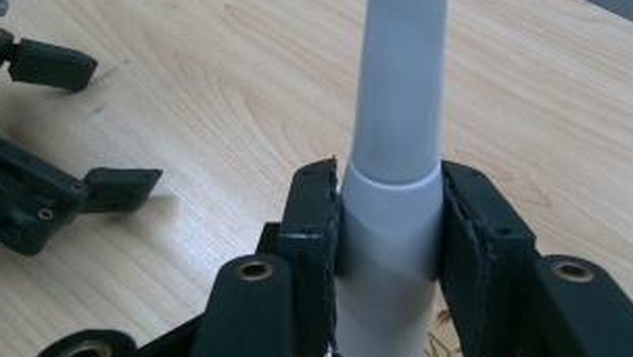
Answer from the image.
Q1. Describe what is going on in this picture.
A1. A black two-fingered gripper is holding a smooth, pale grey tapered object between its jaws, above a light wood-grain surface. On the left, parts of another black gripper or mechanical arm reach into view with its jaws open.

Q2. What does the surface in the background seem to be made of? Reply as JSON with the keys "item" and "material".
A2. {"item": "background surface", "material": "light wood or wood-effect laminate"}

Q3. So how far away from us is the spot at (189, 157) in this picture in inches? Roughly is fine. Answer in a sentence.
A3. It's about 11 inches away.

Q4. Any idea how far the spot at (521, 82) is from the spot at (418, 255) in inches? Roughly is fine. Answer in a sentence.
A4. It's about 10 inches.

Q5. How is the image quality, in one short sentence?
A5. The image is evenly lit but a little soft and grainy.

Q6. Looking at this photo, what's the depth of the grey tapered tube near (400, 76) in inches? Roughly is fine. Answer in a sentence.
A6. The grey tapered tube near (400, 76) sits about 3 inches away.

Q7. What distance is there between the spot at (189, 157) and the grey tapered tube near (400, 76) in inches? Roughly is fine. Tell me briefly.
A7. Straight line: 8 inches.

